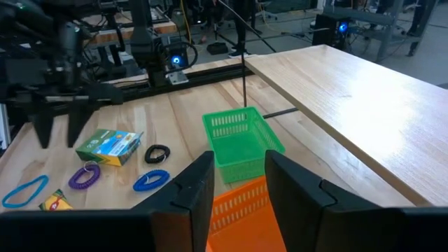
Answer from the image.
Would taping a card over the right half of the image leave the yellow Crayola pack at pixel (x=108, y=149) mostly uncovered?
Yes.
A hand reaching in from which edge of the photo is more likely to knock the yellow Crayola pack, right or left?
Left.
